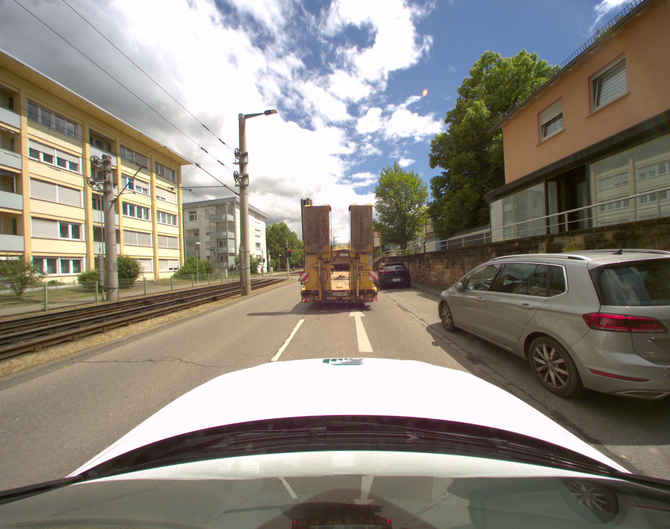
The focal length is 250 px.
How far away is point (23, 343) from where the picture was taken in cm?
626

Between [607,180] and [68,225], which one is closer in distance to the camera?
[607,180]

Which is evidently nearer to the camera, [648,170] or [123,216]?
[648,170]

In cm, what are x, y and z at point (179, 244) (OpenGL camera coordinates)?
(-1924, 213, -3006)

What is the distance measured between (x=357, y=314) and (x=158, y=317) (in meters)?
6.60

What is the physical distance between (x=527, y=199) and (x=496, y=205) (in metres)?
1.89

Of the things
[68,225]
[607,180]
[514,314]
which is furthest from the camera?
[68,225]

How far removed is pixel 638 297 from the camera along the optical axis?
7.75 feet

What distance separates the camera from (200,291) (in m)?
16.9

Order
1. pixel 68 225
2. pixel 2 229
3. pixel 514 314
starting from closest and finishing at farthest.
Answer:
1. pixel 514 314
2. pixel 2 229
3. pixel 68 225

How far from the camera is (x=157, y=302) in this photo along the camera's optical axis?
13.1 metres

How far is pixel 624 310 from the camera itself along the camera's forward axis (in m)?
2.33

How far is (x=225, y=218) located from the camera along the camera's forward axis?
143ft

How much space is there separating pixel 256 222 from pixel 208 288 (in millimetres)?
33226

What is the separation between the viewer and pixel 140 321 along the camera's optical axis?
26.9 ft

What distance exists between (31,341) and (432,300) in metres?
11.7

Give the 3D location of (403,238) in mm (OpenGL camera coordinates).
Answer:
(6276, 2439, -24840)

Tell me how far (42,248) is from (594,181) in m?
30.2

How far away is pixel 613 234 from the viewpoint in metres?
4.44

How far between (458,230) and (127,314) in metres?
18.0

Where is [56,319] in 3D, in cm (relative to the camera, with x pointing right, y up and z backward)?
(-959, -189, -848)

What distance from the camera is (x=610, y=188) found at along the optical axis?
25.7 feet

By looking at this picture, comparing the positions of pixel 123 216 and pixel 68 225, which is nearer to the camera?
pixel 68 225
